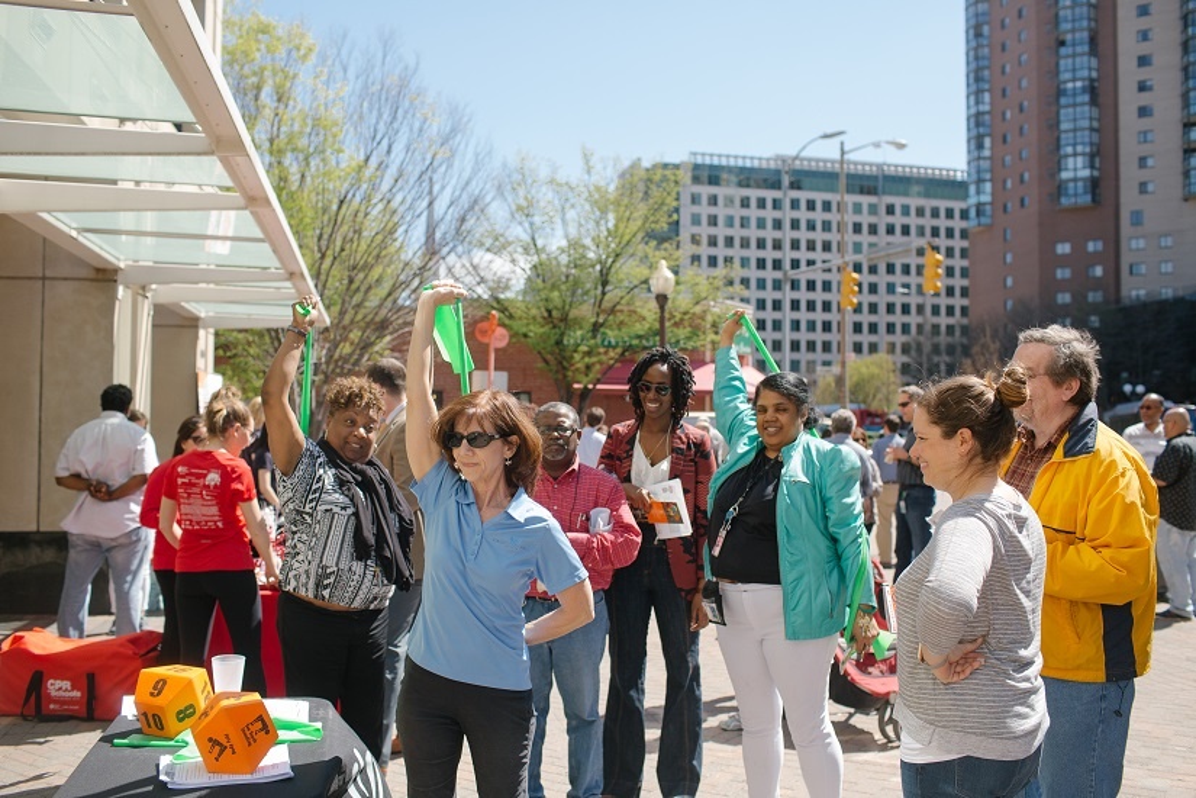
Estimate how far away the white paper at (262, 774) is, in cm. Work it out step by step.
Opposite edges: (157, 775), (289, 762)
Actual span ≈ 37.1 cm
Span in the image = sqrt((289 - 157)^2 + (775 - 762)^2) = 133 px
Focal length ≈ 1090 px
Distance from the camera = focal length * actual span / span in the image = 1090 * 37.1 / 133 = 304.1 cm
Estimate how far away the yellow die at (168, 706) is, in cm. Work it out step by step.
Opposite edges: (134, 694), (212, 694)
Actual span ≈ 23.8 cm
Span in the image = 212 - 134 = 78 px
Distance from the camera = focal length * actual span / span in the image = 1090 * 23.8 / 78 = 332.6 cm
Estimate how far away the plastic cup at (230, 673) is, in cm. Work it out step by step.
Opposite edges: (228, 654), (228, 692)
Actual span ≈ 12.5 cm
Span in the image = 692 - 654 = 38 px
Distance from the camera = focal length * actual span / span in the image = 1090 * 12.5 / 38 = 358.6 cm
